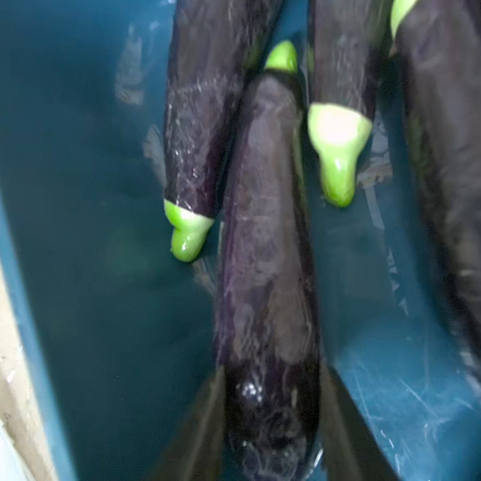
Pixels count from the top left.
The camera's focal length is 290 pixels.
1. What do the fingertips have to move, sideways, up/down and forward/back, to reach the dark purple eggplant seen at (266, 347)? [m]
0.001 metres to the left, 0.024 metres up, 0.006 metres back
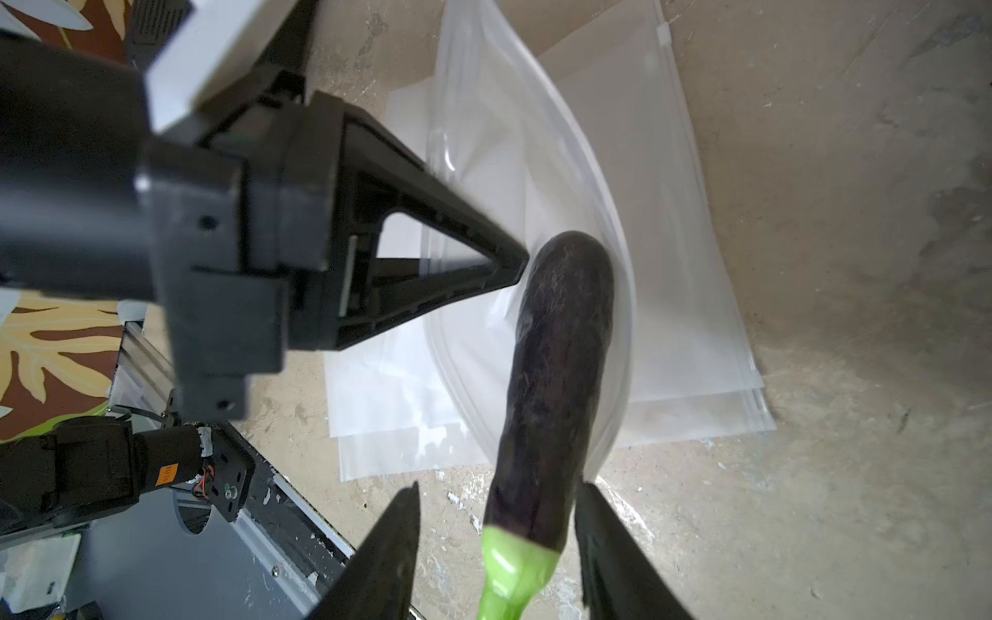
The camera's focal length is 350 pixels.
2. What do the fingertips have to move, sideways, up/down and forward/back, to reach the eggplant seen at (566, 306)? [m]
0.024 metres to the right, 0.036 metres up, 0.043 metres forward
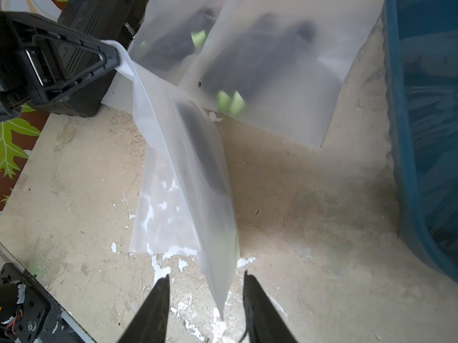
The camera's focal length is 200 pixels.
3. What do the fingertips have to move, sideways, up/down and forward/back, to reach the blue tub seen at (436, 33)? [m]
0.275 metres to the right, 0.124 metres up, 0.222 metres forward
